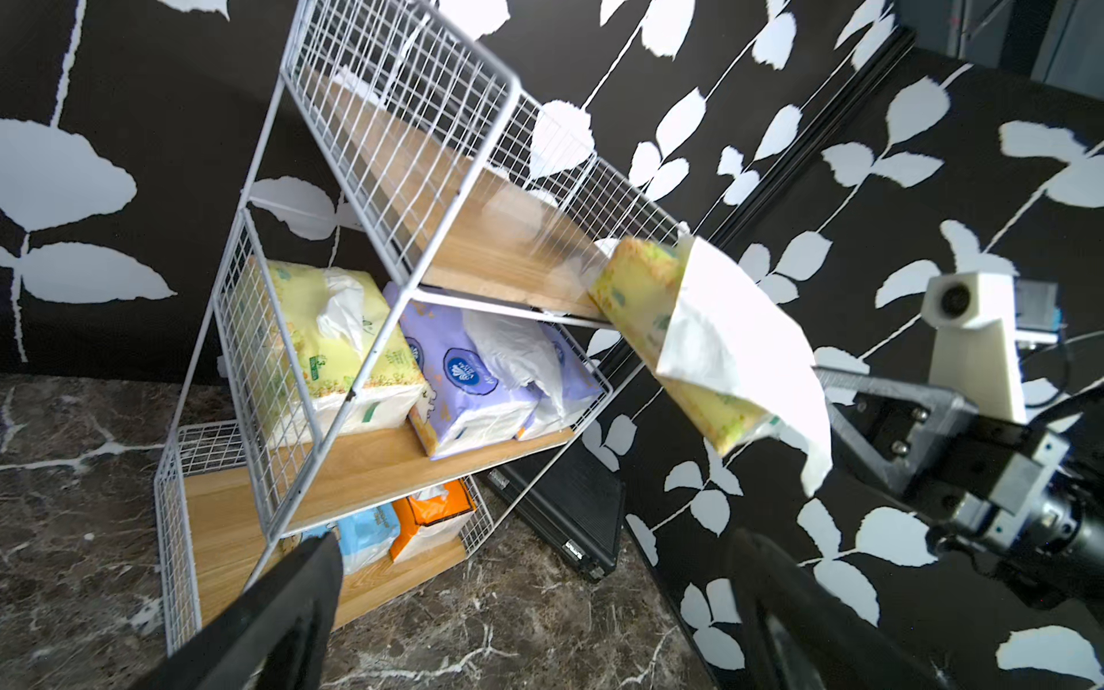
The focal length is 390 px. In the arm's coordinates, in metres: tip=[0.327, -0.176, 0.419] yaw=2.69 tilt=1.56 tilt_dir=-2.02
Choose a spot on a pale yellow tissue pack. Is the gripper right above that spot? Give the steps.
Pale yellow tissue pack: at (634, 291)
Spot straight below the gripper: below the image
Error right in the image ≈ 0.045 m
Error up in the image ≈ 0.160 m
Image right, in the arm's axes = (cos(yaw), sin(yaw)) = (cos(2.69), sin(2.69)) = (-0.900, 0.436)
Image up, in the arm's axes = (-sin(yaw), cos(yaw)) = (-0.436, -0.900)
Move = error right × image right + error up × image up = 0.045 × (-0.900, 0.436) + 0.160 × (-0.436, -0.900) = (-0.110, -0.124) m
New position = tip + move = (0.327, -0.176) + (-0.110, -0.124) = (0.217, -0.300) m
Distance to move = √((-0.110)² + (-0.124)²) = 0.166 m
Lined up (within 0.02 m)? 0.166 ≥ 0.02, so no
